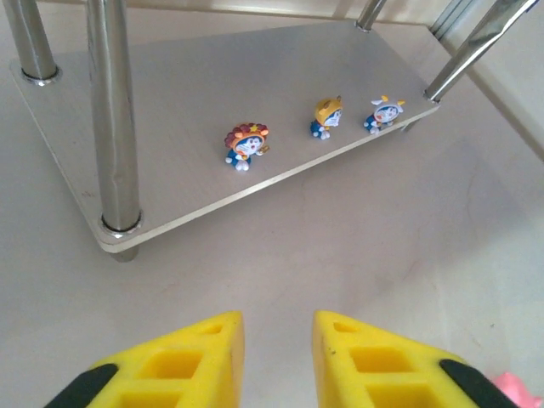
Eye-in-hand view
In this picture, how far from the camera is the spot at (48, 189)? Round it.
31 centimeters

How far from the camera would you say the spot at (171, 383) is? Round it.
6 centimeters

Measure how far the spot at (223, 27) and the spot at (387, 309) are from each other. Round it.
46 centimeters

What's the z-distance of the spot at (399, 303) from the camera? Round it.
37 centimeters

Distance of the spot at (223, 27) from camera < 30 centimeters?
no

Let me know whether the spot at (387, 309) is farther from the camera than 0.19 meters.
yes

